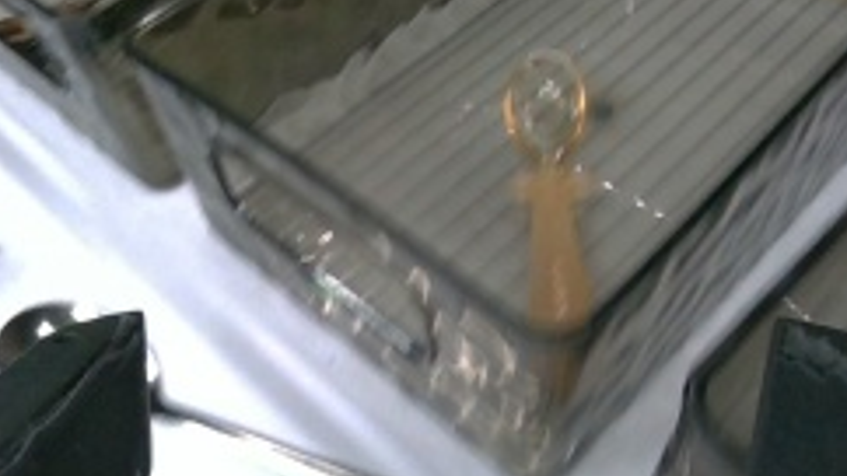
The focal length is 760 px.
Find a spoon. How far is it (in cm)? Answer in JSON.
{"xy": [547, 85], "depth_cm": 28.7}
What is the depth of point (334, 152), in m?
0.282
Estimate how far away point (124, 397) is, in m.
0.084
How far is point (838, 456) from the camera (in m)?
0.081
